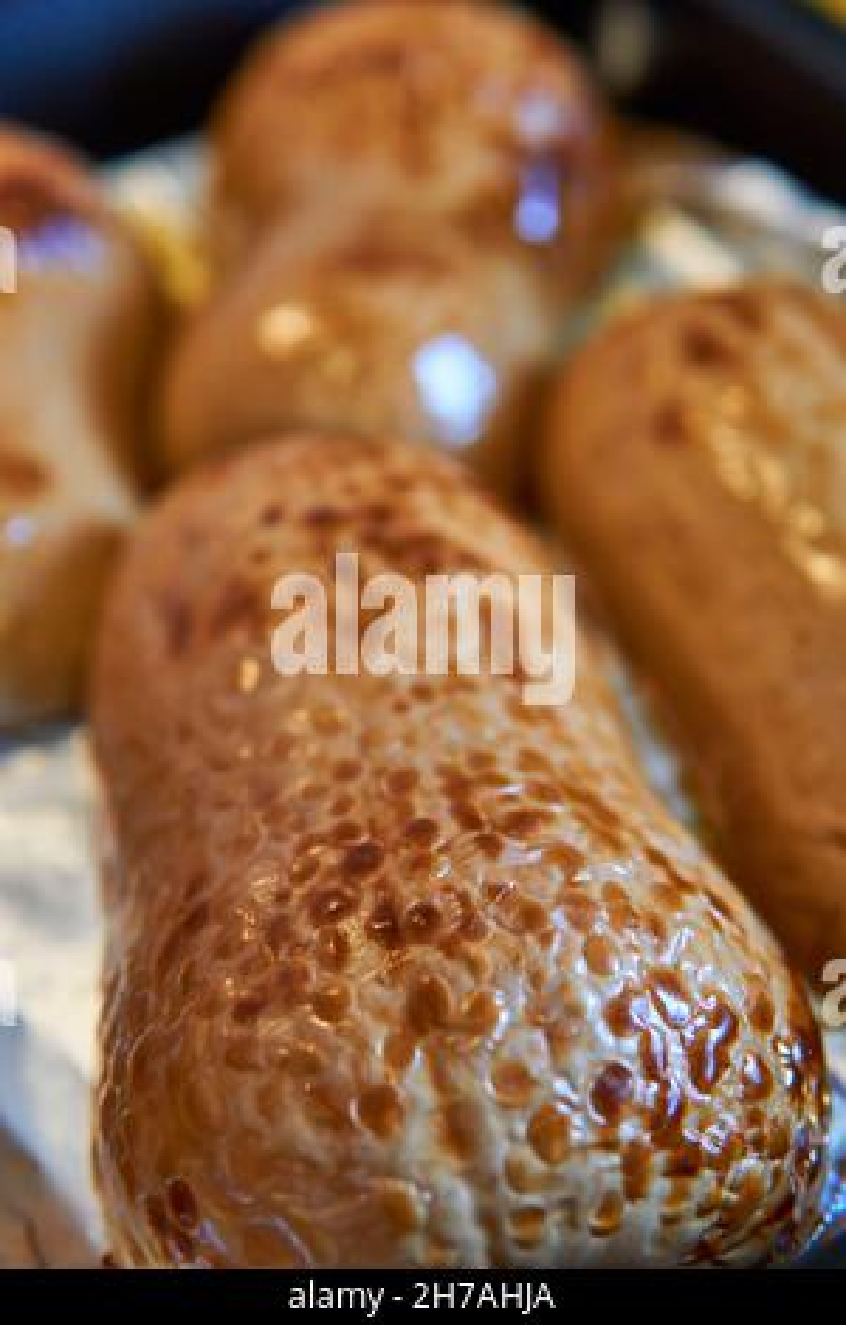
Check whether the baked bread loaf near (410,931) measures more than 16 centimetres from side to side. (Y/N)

N

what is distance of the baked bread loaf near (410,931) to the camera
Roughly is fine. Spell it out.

Thirty-three centimetres

